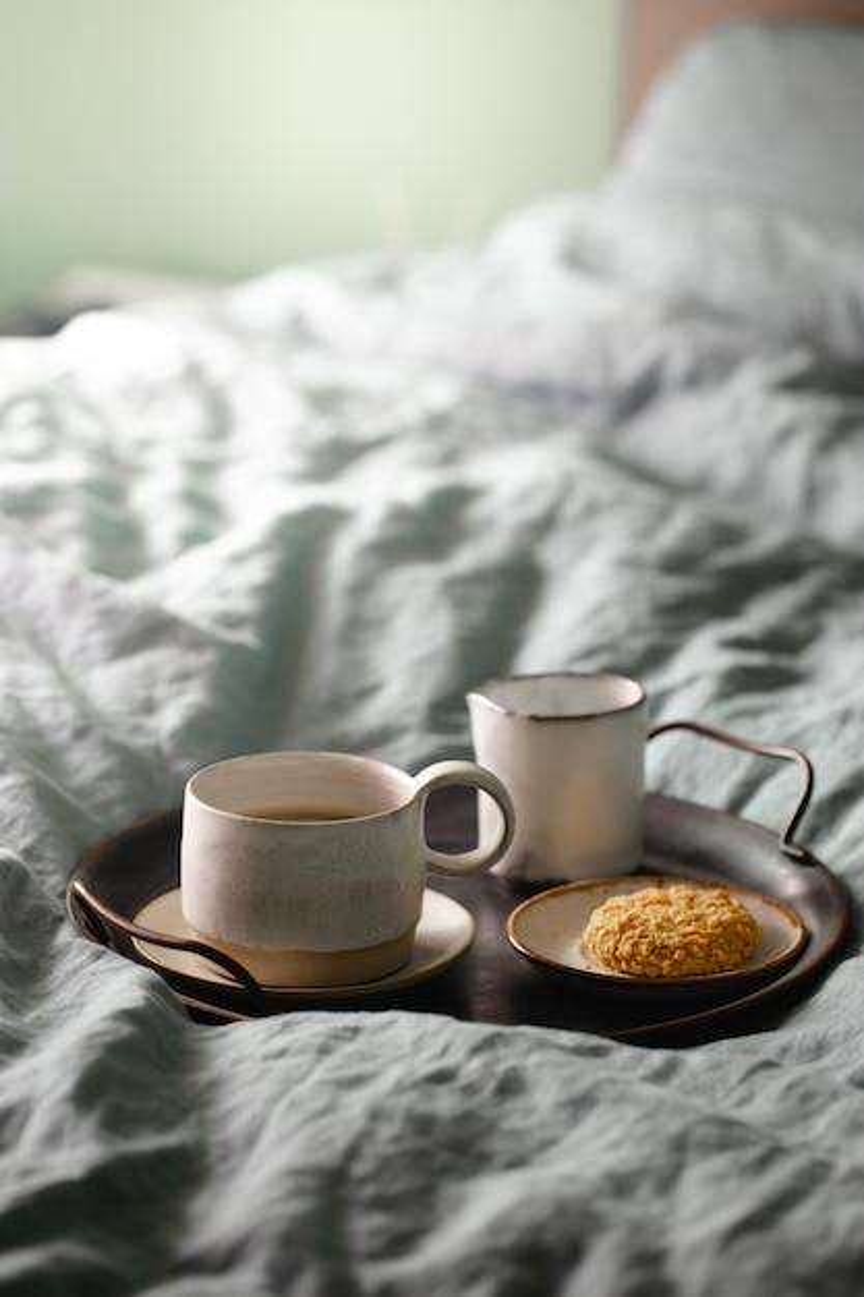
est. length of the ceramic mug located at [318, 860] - 12.1 centimeters
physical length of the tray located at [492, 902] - 29.2 centimeters
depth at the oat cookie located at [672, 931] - 101.6 centimeters
